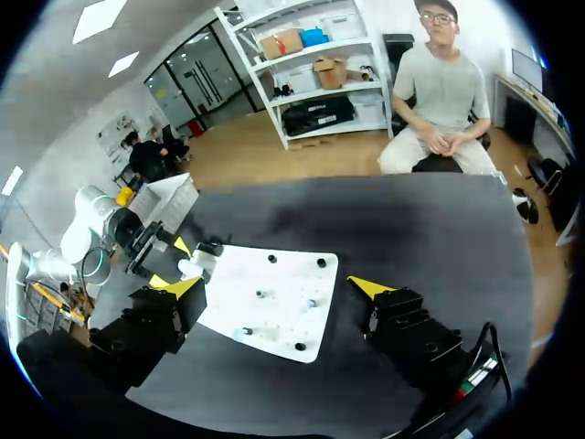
### Estimate the distance from the camera to pixel [353, 182]. Report lengths in cm. Just the number.
36

### I'd like the distance from the camera to pixel [243, 173]. Report lengths in cm. Just the number.
205

### For this image, is pixel [186, 129] less than 900cm away from the camera? Reply YES or NO.
YES

### which one closer to camera, pixel [148, 95] or pixel [281, 80]?
pixel [281, 80]

### Give me the depth of pixel [337, 146]. Report lengths in cm. Just the number.
176

### Pixel [143, 144]: more than 100cm from the lens or not? Reply YES or NO.
YES

